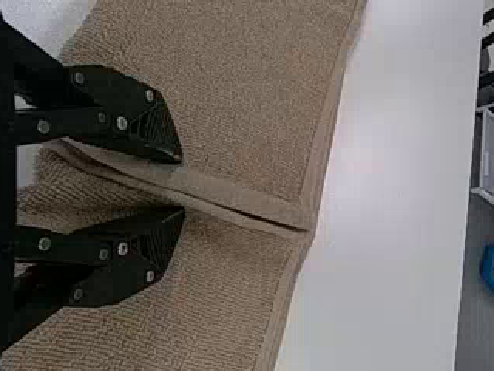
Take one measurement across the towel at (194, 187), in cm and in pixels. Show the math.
True size ≈ 16.6 cm
Edge pixels: (39, 153), (316, 215)
Apparent size = √((316 - 39)² + (215 - 153)²) = 284 px
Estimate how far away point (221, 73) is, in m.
0.229
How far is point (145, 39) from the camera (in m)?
0.208
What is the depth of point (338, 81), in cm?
27.9
